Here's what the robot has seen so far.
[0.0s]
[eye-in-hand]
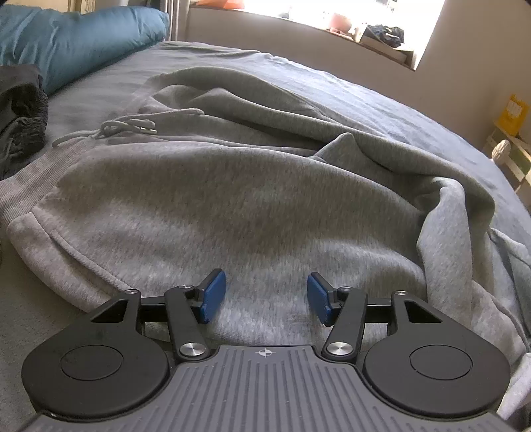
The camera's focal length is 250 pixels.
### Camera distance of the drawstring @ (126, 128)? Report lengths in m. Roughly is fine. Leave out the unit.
0.22

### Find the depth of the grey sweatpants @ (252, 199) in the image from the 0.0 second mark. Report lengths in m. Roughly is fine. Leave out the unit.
0.18

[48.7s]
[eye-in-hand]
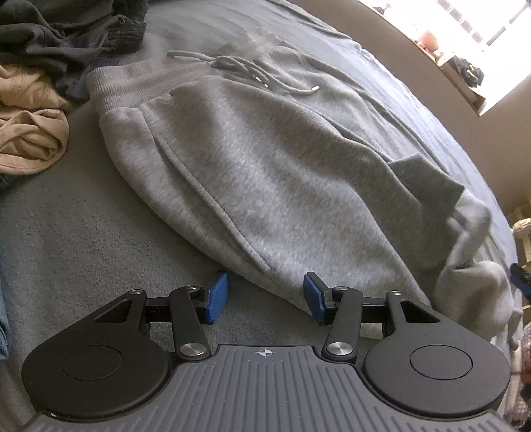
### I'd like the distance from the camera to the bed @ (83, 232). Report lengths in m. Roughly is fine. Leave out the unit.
0.13

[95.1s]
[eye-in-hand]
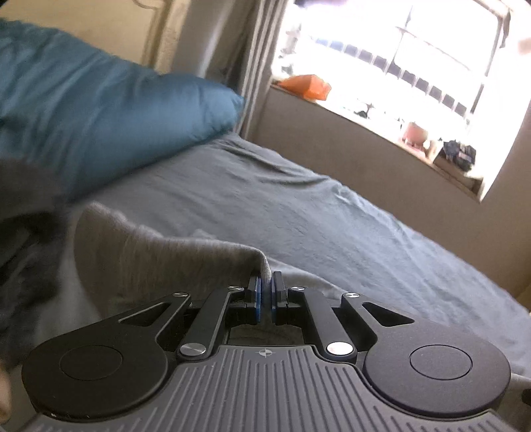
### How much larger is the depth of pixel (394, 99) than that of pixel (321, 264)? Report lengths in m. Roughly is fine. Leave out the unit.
1.14

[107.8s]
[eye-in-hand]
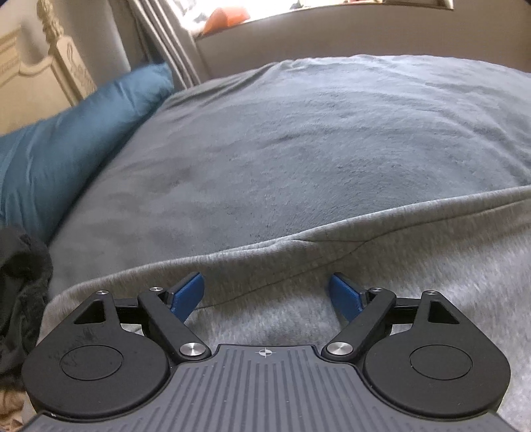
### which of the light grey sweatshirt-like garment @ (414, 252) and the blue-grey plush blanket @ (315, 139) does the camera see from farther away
blue-grey plush blanket

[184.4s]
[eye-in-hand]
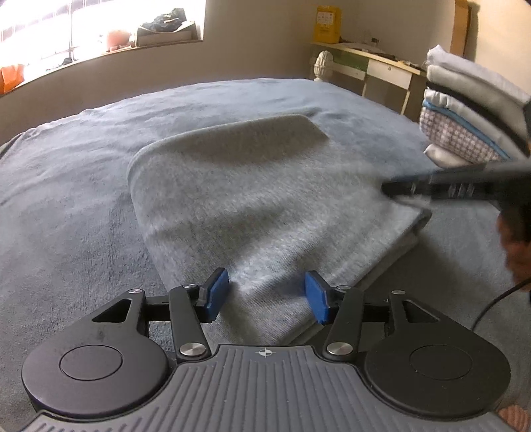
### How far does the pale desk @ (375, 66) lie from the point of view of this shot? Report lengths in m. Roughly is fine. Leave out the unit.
1.08

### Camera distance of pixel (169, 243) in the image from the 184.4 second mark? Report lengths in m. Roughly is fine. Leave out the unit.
0.18

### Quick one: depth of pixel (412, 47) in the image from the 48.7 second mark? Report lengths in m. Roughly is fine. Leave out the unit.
0.96

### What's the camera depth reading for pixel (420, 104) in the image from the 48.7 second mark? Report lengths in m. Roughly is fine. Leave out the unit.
0.61

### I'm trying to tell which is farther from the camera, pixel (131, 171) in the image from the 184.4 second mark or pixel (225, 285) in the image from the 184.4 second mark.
pixel (131, 171) in the image from the 184.4 second mark

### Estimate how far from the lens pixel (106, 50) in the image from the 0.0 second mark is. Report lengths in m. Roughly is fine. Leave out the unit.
0.38

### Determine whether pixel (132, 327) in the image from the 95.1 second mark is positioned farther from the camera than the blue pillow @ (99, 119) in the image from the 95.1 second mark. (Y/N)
N

